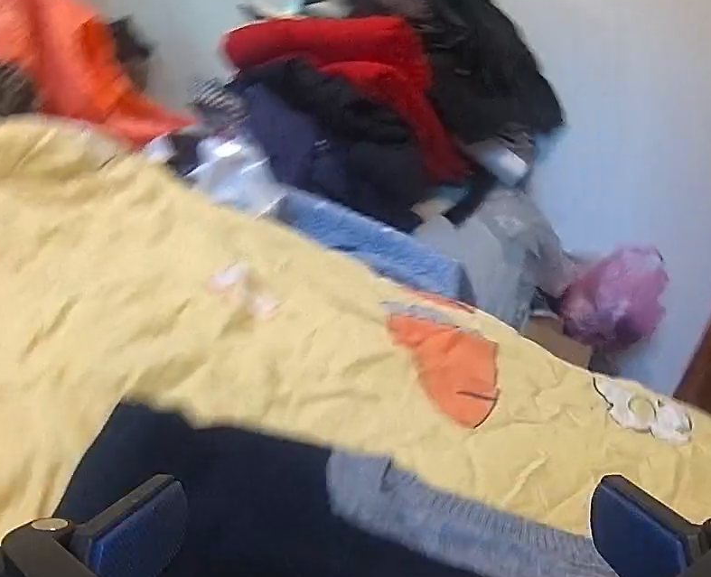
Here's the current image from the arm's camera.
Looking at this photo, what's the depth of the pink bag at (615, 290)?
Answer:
It's about 190 cm away.
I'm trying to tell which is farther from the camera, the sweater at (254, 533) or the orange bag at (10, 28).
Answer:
The more distant is the orange bag.
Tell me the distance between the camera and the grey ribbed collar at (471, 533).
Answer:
Looks like 30 cm.
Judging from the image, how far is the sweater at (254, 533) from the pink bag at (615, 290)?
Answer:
About 184 cm, straight-line.
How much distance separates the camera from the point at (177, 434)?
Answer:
Estimated at 28 cm.
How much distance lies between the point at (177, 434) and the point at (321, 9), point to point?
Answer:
That's roughly 186 cm.
